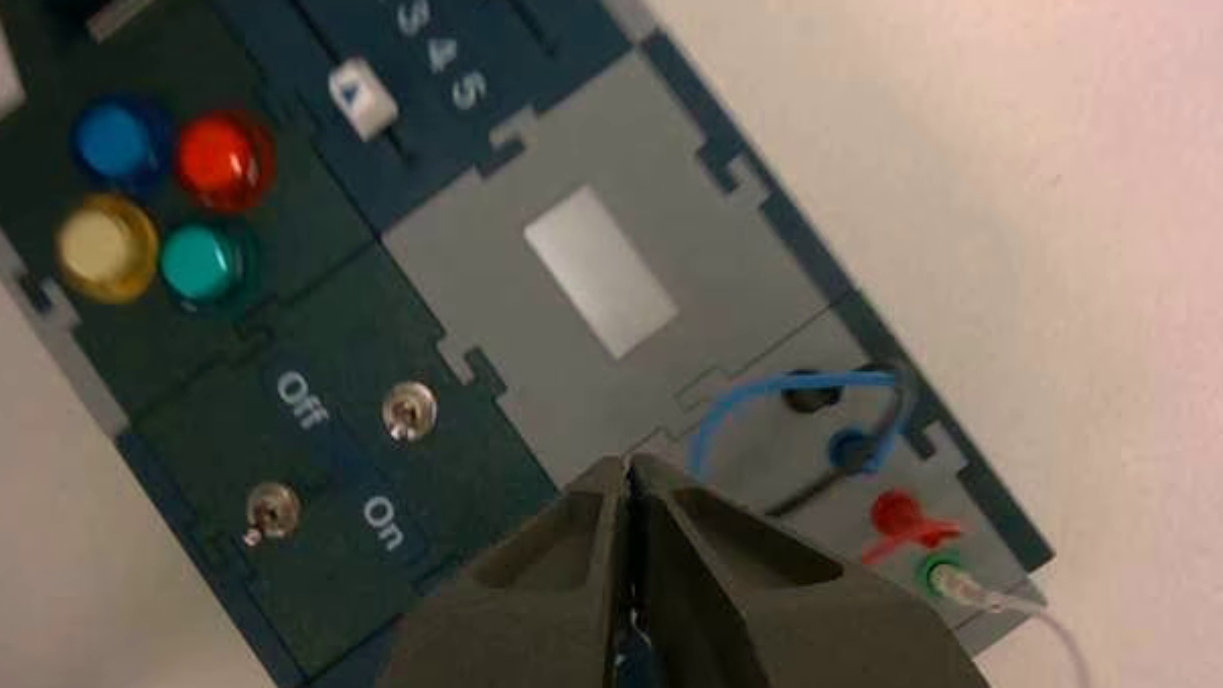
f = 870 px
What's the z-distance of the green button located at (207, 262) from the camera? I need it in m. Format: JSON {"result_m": 0.264}
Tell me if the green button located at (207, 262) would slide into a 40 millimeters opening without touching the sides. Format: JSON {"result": true}
